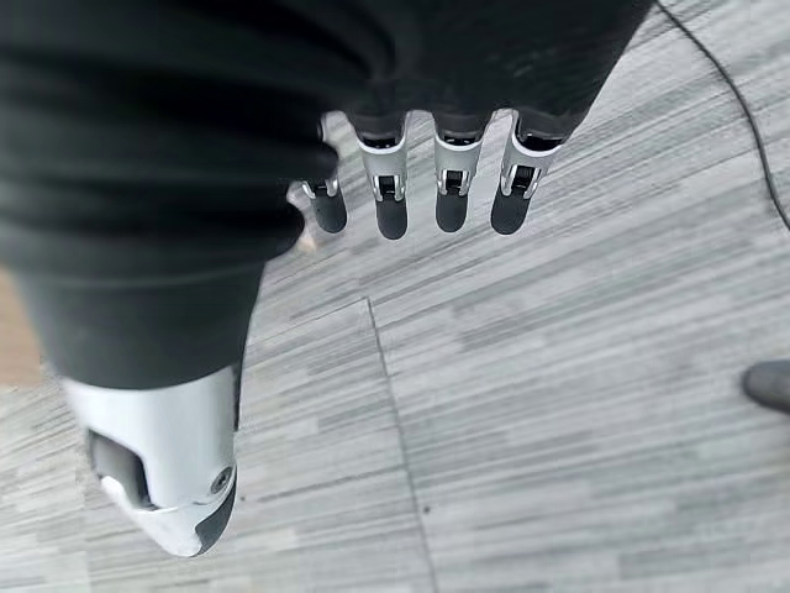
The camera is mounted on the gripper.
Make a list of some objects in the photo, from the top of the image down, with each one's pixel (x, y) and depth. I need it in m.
1. black cable: [783, 214]; 0.521 m
2. dark grey shoe: [767, 383]; 0.496 m

